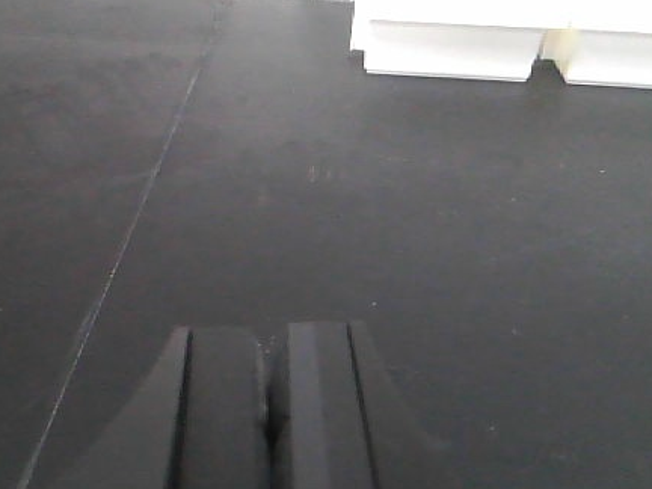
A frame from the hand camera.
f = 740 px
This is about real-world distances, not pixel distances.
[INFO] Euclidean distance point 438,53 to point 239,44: 16.8 cm.
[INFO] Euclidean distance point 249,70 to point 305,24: 11.5 cm.
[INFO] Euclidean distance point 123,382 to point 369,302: 12.1 cm.
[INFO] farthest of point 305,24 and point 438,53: Point 305,24.
